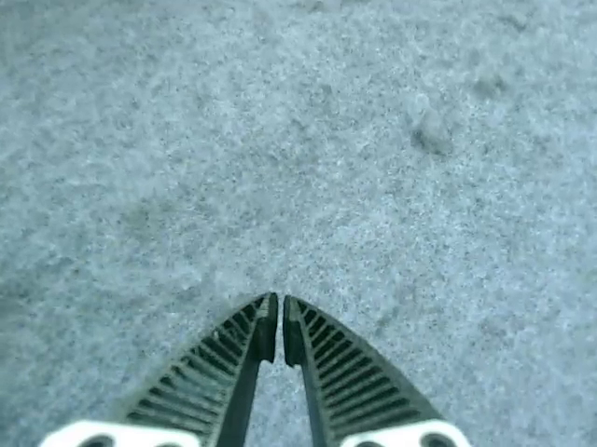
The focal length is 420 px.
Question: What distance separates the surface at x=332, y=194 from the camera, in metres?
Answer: 0.187

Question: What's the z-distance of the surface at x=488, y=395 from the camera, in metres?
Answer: 0.155

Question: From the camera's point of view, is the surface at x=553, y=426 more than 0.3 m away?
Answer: no

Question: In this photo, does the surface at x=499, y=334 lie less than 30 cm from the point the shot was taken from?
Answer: yes

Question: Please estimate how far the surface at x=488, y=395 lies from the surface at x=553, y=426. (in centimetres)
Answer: 2.5

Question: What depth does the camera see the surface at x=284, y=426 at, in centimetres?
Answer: 14.8

